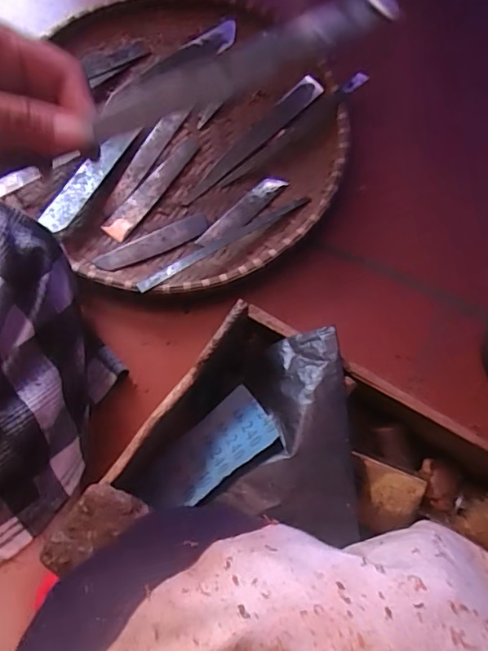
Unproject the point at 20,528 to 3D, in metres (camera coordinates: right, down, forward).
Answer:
(-0.149, 0.135, 0.347)

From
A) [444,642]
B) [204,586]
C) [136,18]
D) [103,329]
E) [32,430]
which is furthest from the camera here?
[136,18]

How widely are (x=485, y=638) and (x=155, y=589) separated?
15.9 cm

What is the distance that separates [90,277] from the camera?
46.3 cm

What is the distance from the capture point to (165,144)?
0.52 metres

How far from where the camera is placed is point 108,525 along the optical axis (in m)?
0.31

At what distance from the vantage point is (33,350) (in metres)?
0.36

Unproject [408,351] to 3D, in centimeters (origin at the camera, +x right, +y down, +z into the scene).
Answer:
(14.9, 2.3, 47.1)

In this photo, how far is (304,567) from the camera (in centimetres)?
25.2

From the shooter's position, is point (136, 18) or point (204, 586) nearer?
point (204, 586)

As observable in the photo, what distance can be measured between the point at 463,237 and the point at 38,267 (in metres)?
0.48

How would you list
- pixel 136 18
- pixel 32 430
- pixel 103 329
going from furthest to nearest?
pixel 136 18
pixel 103 329
pixel 32 430

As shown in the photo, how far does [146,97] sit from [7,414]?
0.726 ft

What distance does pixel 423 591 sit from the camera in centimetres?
24.0

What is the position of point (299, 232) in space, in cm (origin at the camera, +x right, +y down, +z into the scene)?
(5.1, -8.4, 47.0)

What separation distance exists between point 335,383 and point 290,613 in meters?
0.16

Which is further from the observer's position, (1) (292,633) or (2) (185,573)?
(2) (185,573)

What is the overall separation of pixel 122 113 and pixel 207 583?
229 mm

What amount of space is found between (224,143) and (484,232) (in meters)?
0.33

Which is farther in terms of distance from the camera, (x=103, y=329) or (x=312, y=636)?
(x=103, y=329)

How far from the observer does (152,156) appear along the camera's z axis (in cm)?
52.0

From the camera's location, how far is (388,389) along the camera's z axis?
14.62 inches

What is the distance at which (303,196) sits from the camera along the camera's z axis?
505 millimetres
